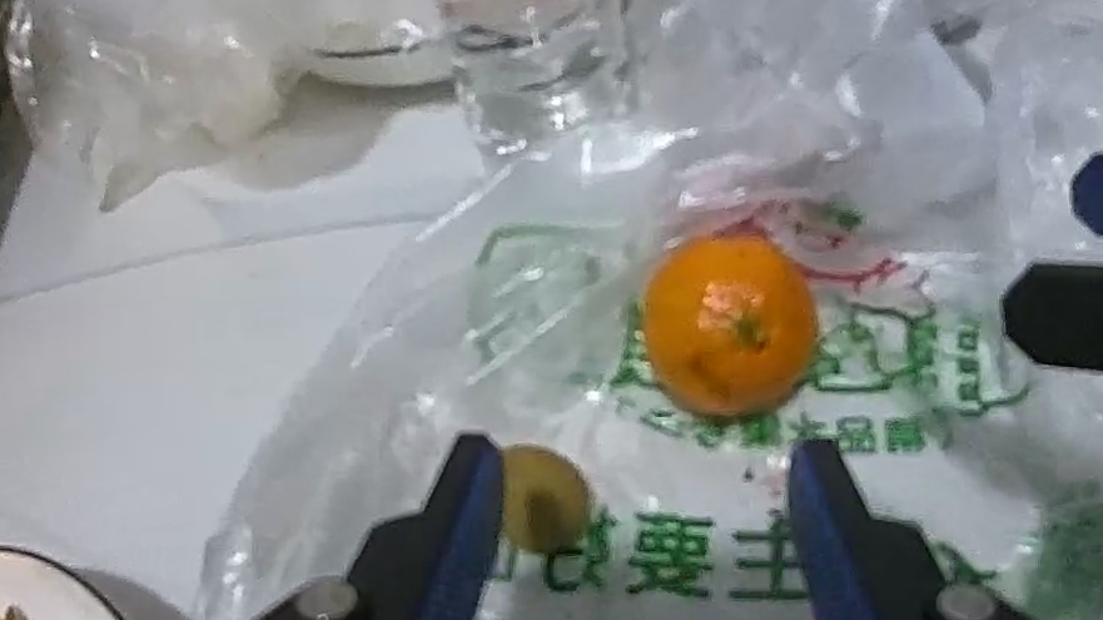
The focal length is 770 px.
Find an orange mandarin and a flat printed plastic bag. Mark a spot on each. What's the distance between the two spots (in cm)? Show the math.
Orange mandarin: pixel (730, 323), depth ≈ 17.7 cm
Flat printed plastic bag: pixel (771, 586), depth ≈ 16.5 cm
Offset across the image ≈ 6.2 cm
Depth offset = 17.7 − 16.5 = 1.2 cm
Distance = √(offset across the image² + depth offset²) = √(6.2² + 1.2²) = 6.3 cm
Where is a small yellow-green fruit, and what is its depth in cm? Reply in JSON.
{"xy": [542, 495], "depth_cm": 16.6}
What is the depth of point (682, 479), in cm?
18.8
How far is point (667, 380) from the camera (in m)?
0.186
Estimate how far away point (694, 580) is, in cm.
16.9
